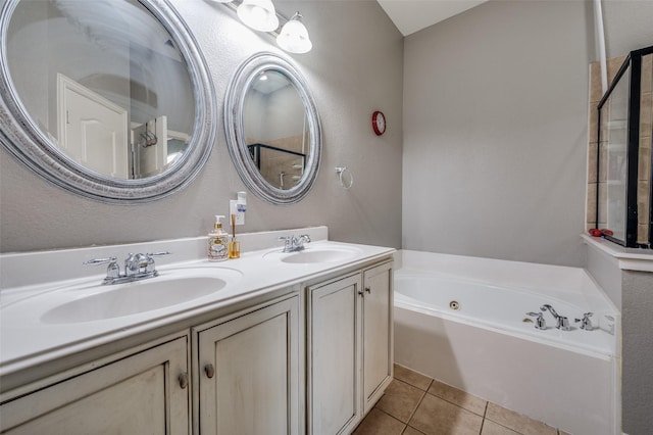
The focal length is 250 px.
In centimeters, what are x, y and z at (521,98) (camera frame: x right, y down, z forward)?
(158, -96, 204)

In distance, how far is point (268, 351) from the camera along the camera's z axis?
0.77 metres

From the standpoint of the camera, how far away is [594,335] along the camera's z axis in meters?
1.32

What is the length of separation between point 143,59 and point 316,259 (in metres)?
1.14

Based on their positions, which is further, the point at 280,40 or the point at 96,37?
the point at 280,40

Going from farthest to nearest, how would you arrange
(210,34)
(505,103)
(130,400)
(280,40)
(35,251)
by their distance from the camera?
(505,103), (280,40), (210,34), (35,251), (130,400)

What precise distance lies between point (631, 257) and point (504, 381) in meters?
0.87

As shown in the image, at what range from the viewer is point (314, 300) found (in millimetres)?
918

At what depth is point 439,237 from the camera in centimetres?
246

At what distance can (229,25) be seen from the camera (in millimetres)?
1188

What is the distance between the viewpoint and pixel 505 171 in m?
2.13

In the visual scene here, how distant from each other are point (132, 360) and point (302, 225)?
3.64 ft

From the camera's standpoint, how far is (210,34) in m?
1.12

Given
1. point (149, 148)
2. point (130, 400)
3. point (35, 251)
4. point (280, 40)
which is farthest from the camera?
point (280, 40)

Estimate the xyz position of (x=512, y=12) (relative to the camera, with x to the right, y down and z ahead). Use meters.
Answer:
(1.53, -1.68, 2.08)

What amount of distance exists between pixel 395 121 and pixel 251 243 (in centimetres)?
199

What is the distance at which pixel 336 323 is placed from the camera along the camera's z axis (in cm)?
102

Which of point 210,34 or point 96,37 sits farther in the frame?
point 210,34

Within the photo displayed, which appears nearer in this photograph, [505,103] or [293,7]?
[293,7]

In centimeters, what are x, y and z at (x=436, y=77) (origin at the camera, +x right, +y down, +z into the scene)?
(106, -136, 245)

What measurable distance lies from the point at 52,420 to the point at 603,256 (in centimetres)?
222

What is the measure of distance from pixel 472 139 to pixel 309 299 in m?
2.18

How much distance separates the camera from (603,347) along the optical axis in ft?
3.93
